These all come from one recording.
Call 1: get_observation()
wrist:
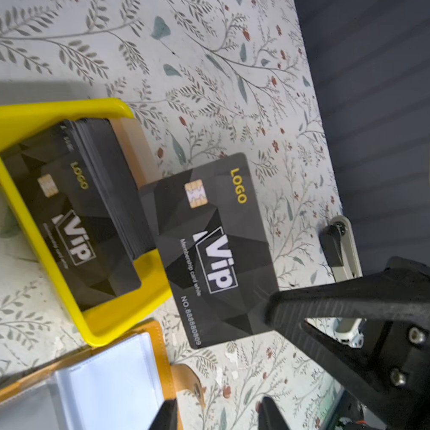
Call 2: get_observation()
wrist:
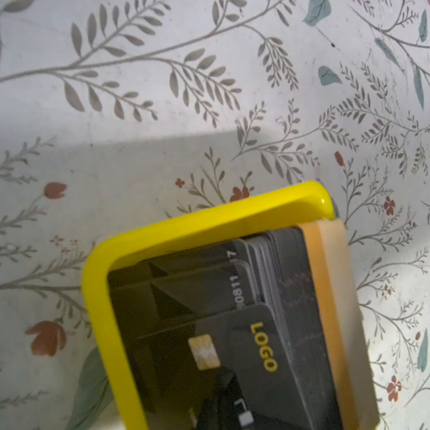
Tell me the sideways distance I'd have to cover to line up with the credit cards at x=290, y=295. Right: 2.6 cm
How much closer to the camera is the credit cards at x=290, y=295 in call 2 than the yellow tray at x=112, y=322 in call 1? 8.7 cm
